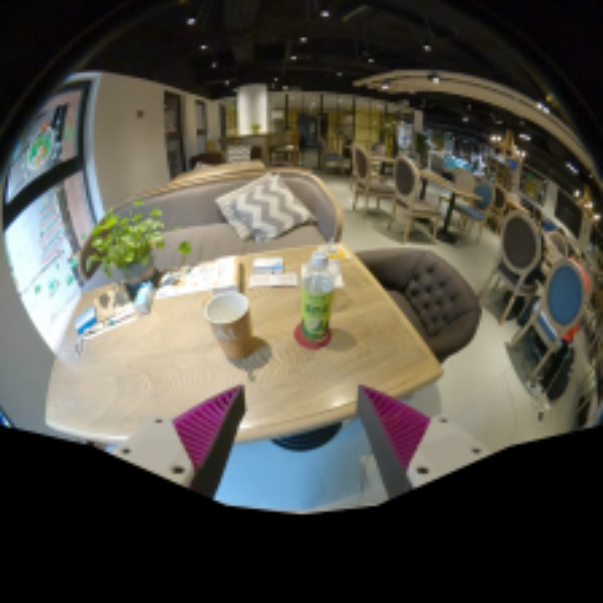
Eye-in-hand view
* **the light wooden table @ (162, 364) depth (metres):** 0.472
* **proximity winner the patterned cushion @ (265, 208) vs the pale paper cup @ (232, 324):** pale paper cup
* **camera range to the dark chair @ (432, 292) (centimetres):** 93.3
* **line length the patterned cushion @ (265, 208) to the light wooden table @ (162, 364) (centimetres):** 113.7
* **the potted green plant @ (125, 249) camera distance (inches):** 21.7
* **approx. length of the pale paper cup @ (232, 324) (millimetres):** 144
